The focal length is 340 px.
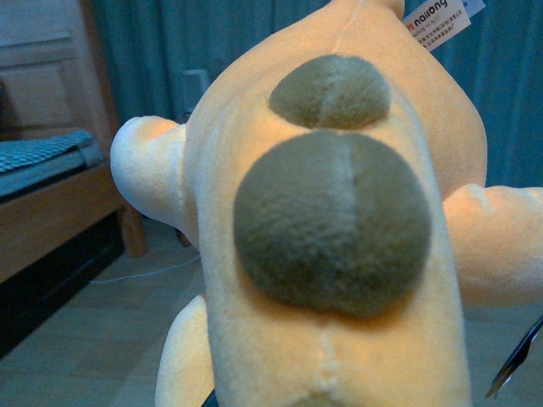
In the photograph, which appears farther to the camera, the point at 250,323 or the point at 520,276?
the point at 520,276

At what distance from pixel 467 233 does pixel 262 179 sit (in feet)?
0.26

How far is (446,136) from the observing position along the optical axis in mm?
104

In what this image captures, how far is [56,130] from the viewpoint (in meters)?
1.09

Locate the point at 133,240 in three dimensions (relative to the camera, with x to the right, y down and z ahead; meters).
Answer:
(-0.516, 0.124, 1.260)

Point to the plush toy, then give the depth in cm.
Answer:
[338,220], 4.6 cm

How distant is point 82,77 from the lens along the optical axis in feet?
3.33

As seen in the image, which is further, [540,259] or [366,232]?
[540,259]

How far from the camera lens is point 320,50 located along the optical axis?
10.8 cm

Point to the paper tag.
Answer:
(437, 16)

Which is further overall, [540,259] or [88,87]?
[88,87]

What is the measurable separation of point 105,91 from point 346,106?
1.19m

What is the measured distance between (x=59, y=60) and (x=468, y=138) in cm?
121.4

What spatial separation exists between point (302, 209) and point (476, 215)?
0.08m

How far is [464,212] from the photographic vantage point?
101mm

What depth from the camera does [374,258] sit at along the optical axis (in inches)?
1.82

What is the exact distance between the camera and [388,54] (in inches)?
4.34

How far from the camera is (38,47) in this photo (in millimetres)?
1002

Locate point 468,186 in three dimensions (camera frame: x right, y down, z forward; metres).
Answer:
(0.064, -0.007, 0.108)
